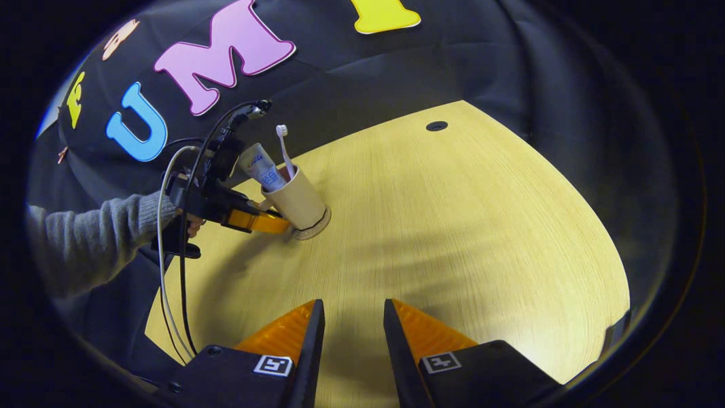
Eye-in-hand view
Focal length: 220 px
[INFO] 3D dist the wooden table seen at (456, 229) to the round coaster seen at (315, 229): 23.3 cm
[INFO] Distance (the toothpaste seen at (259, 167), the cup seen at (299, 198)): 8.6 cm
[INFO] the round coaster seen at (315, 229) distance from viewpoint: 37.4 cm
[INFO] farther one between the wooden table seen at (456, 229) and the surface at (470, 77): the surface at (470, 77)
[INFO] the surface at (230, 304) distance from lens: 32.0 cm
